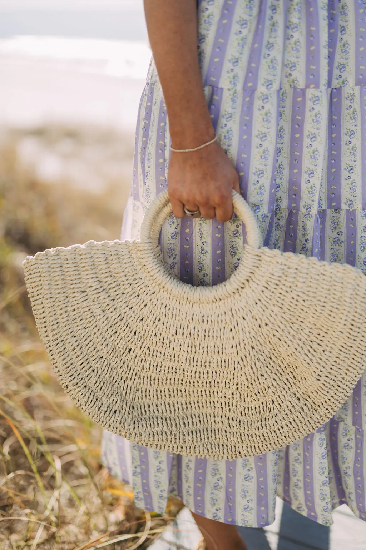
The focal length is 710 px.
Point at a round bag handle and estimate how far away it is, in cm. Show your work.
Location: (165, 211)
Opposite edges: (144, 217), (256, 221)
Size in the image = sqrt((256 - 144)^2 + (221 - 217)^2) = 112 px
Physical size: about 15.0 cm
Depth = focal length * physical size / size in the image = 710 * 15.0 / 112 = 95.1 cm
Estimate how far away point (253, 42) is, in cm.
92.2
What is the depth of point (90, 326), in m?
0.973
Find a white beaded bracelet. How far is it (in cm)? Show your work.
Location: (194, 147)
Opposite edges: (174, 152), (216, 139)
Size in the image = sqrt((216 - 174)^2 + (152 - 139)^2) = 44 px
Physical size: about 5.6 cm
Depth = focal length * physical size / size in the image = 710 * 5.6 / 44 = 90.4 cm
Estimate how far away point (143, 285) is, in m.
0.953
